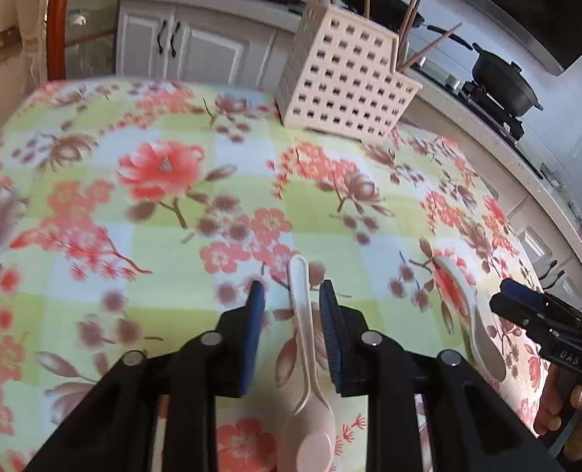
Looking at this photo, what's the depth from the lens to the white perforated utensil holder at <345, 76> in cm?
Approx. 23.3 cm.
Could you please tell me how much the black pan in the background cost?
I can't tell the pan's price from the photo.
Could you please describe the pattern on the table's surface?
Red flowers and brownish leaves
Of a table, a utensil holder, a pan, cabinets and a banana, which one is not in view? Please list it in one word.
Banana
